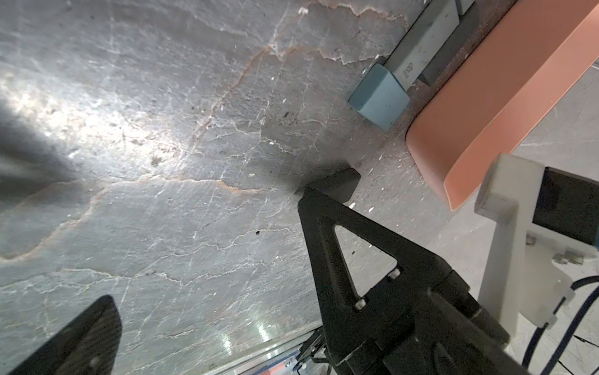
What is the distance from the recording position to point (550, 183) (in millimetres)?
164

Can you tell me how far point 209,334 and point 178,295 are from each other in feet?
0.281

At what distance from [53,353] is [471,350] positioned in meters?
0.097

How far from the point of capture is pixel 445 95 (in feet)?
0.758

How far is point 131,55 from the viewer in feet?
0.255

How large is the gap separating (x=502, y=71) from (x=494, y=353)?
19.9cm

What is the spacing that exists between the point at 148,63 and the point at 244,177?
75 mm

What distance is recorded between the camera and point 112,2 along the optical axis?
0.067 meters

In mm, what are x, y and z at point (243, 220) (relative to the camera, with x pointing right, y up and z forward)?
(-33, -17, 174)

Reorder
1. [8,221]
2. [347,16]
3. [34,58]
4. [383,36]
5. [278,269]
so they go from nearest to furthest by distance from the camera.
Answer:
1. [34,58]
2. [8,221]
3. [347,16]
4. [383,36]
5. [278,269]

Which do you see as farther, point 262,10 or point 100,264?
point 100,264

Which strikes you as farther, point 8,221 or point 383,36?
point 383,36

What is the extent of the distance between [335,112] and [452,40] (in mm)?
82

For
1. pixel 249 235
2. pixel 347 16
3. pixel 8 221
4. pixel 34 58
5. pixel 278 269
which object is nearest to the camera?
pixel 34 58

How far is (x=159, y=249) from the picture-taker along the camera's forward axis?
0.142 m

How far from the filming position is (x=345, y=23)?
12.5 cm

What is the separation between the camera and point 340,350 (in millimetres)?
143

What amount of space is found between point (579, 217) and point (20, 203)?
0.742 feet

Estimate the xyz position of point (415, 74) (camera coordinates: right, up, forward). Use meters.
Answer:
(0.065, 0.061, 0.173)

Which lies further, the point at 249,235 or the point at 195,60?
the point at 249,235

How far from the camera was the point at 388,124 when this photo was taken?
191 mm

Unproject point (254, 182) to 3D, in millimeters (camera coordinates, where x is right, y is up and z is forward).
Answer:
(-24, 3, 157)

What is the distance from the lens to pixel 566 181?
16.2 cm
